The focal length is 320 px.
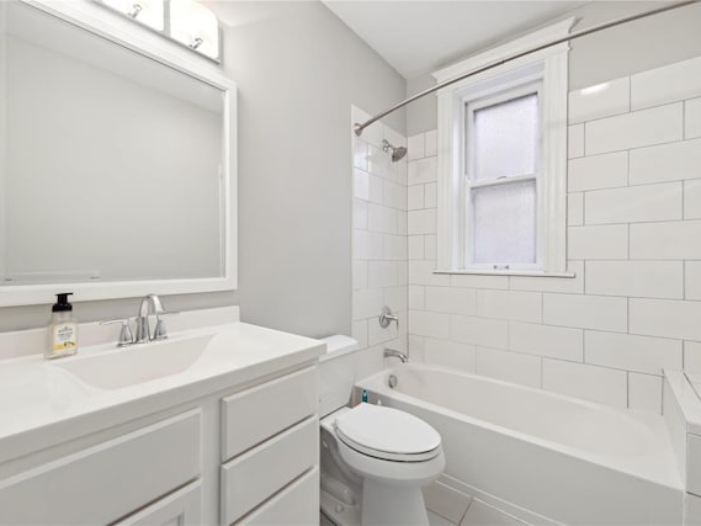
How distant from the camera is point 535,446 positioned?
1.32 metres

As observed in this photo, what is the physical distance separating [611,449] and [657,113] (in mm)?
1610

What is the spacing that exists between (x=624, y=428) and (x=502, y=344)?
25.2 inches

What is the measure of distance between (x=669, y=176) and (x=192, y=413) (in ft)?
6.93

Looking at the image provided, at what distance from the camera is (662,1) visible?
1.54 metres

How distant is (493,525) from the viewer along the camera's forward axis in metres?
1.38

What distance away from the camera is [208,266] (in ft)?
3.95

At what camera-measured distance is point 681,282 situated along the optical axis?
148 cm

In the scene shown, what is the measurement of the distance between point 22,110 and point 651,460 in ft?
7.60

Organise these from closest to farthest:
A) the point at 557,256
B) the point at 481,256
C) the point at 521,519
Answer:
the point at 521,519 → the point at 557,256 → the point at 481,256

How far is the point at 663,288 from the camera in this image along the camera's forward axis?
152cm

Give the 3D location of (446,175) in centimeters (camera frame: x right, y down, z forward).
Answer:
(65, -59, 216)

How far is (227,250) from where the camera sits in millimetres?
1249

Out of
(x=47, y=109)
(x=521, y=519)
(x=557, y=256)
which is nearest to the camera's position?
(x=47, y=109)

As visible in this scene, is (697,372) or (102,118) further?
(697,372)

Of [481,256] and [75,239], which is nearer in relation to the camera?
[75,239]

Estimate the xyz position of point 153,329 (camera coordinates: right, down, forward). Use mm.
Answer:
(-630, 212, 1015)

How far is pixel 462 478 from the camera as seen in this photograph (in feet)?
4.95

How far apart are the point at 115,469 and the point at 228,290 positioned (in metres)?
0.76

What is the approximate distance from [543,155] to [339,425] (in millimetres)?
1803

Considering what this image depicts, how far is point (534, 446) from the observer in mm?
1321

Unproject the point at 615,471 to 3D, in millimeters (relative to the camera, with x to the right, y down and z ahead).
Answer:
(952, 749, 1156)
